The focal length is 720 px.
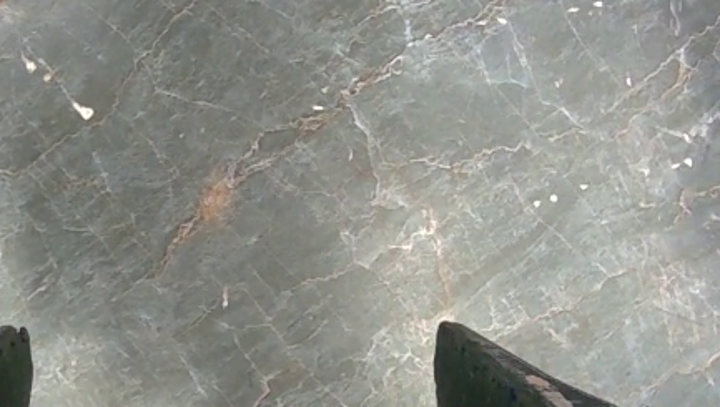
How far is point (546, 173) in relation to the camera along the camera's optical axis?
0.302 m

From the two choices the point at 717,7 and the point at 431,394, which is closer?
the point at 431,394

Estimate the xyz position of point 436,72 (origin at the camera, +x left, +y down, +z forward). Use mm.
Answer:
(-27, -50, 286)

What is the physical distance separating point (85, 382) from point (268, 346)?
0.230ft

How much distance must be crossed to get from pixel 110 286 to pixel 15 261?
0.115 feet

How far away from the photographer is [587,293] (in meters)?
0.310

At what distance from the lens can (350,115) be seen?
27.7 centimetres

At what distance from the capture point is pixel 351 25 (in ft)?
0.903

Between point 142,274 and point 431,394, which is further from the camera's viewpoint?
point 431,394

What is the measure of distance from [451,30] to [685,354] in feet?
0.555

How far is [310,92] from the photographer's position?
0.891 ft

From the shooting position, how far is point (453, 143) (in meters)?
0.289

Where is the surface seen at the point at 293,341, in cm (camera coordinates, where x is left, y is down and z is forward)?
(2.6, 5.3, 27.4)

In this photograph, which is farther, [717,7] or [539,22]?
[717,7]

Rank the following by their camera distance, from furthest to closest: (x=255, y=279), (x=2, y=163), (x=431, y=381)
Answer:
1. (x=431, y=381)
2. (x=255, y=279)
3. (x=2, y=163)

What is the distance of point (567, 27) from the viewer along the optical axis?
0.989 feet

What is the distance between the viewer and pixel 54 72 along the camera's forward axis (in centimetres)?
24.3

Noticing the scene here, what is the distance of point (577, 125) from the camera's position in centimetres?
30.5

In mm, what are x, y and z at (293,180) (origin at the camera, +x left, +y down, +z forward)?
(26, -9, 271)

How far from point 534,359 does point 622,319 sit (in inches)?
1.63

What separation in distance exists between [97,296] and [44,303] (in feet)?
0.063

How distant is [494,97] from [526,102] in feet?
0.044

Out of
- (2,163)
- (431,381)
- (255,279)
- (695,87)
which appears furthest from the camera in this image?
(695,87)
